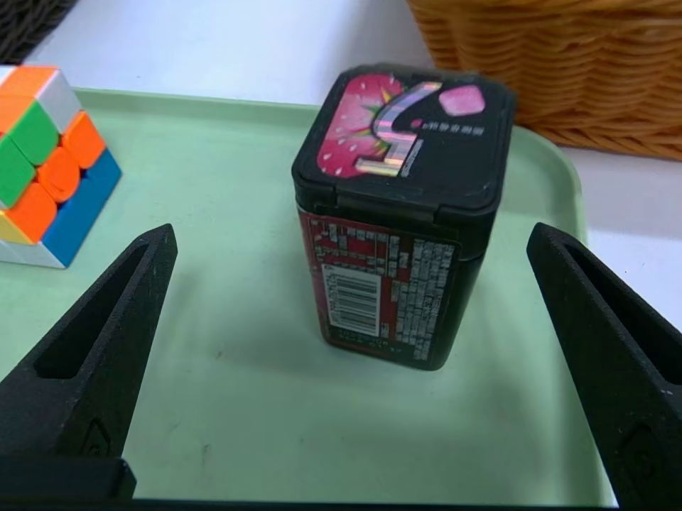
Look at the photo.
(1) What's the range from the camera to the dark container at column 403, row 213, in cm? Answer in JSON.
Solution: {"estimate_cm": 9.6}
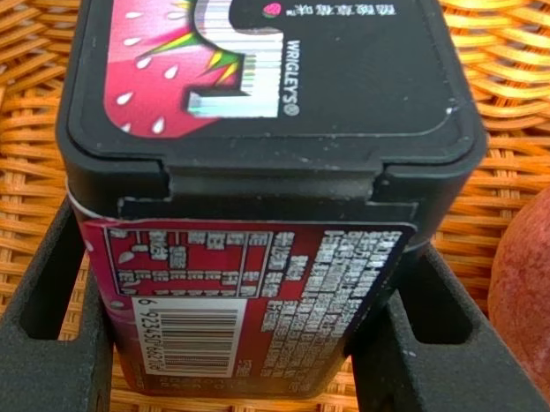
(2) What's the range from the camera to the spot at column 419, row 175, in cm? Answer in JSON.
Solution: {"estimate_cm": 6.4}
